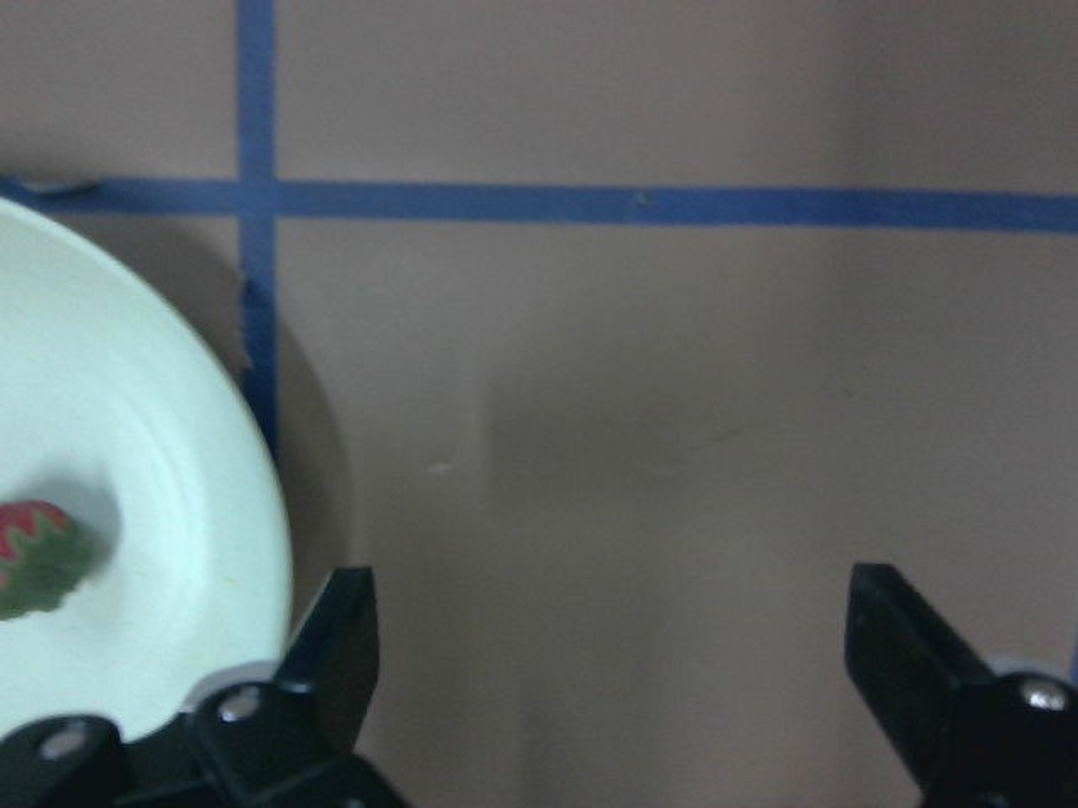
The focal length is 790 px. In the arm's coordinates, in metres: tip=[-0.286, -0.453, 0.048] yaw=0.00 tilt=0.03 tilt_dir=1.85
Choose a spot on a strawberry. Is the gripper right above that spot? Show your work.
Strawberry: at (46, 556)
Going straight down, the gripper lands at: (601, 502)
Gap right in the image ≈ -0.151 m
Gap up in the image ≈ -0.010 m
Image right, in the arm's axes = (cos(yaw), sin(yaw)) = (cos(0.00), sin(0.00)) = (1.000, 0.000)
Image up, in the arm's axes = (-sin(yaw), cos(yaw)) = (0.000, 1.000)
Move = gap right × image right + gap up × image up = -0.151 × (1.000, 0.000) + (-0.010) × (0.000, 1.000) = (-0.151, -0.010) m
Goal = tip + move = (-0.286, -0.453) + (-0.151, -0.010) = (-0.437, -0.463) m
Length of the move = √((-0.151)² + (-0.010)²) = 0.151 m
Lined up (within 0.02 m)? 0.151 ≥ 0.02, so no
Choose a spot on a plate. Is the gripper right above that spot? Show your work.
Plate: at (128, 430)
Going straight down, the gripper lands at: (601, 502)
Gap right in the image ≈ -0.125 m
Gap up in the image ≈ 0.024 m
Image right, in the arm's axes = (cos(yaw), sin(yaw)) = (cos(0.00), sin(0.00)) = (1.000, 0.000)
Image up, in the arm's axes = (-sin(yaw), cos(yaw)) = (0.000, 1.000)
Move = gap right × image right + gap up × image up = -0.125 × (1.000, 0.000) + 0.024 × (0.000, 1.000) = (-0.125, 0.024) m
Goal = tip + move = (-0.286, -0.453) + (-0.125, 0.024) = (-0.411, -0.429) m
Length of the move = √((-0.125)² + 0.024²) = 0.127 m
Lined up (within 0.02 m)? 0.127 ≥ 0.02, so no
